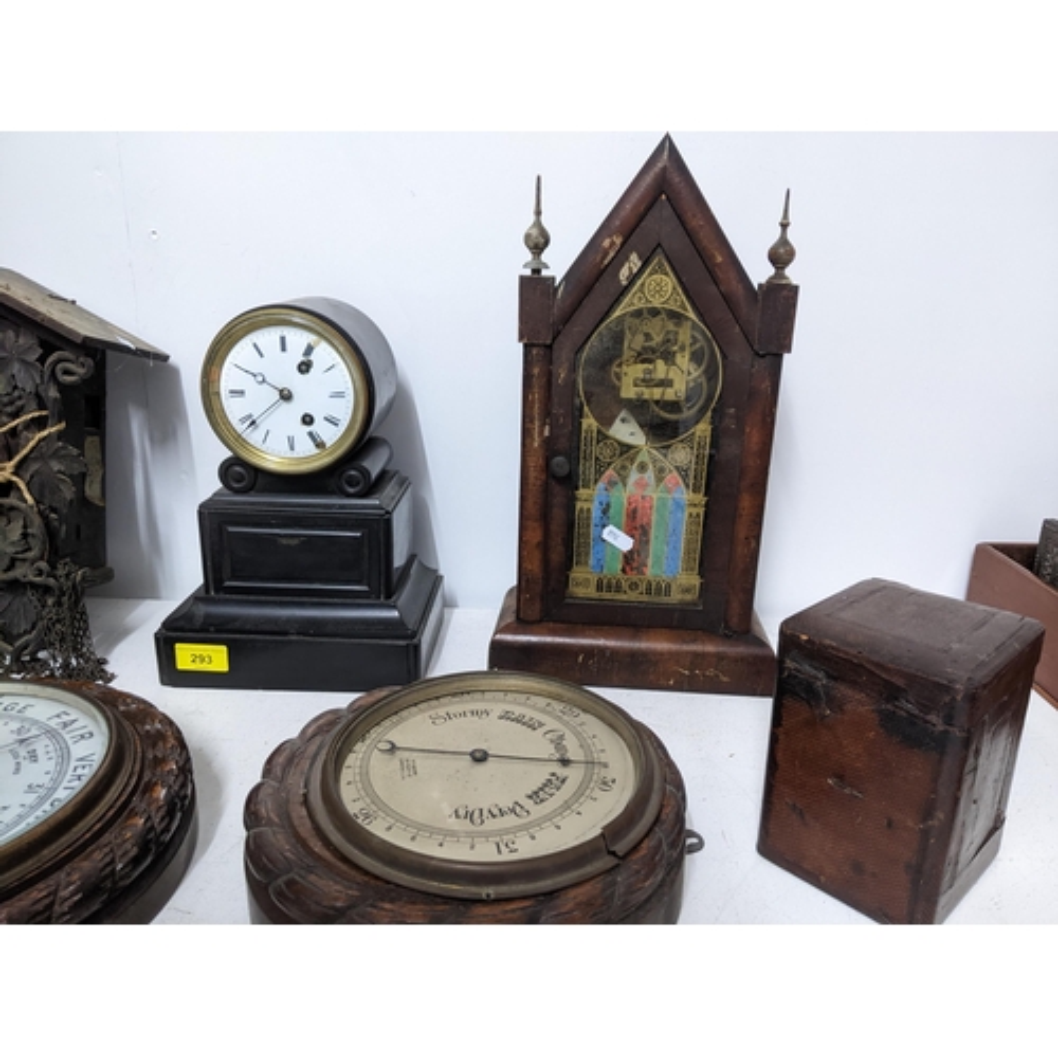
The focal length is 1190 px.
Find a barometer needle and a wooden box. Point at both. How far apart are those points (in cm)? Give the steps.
Barometer needle: pixel (477, 754), depth ≈ 82.5 cm
Wooden box: pixel (894, 745), depth ≈ 76.3 cm
Difference in the image plane ≈ 27.0 cm
Depth difference = 82.5 − 76.3 = 6.2 cm
Total distance = √(difference in the image plane² + depth difference²) = √(27.0² + 6.2²) = 27.7 cm
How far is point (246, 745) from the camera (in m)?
0.99
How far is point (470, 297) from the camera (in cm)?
118.7
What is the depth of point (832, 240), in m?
1.15
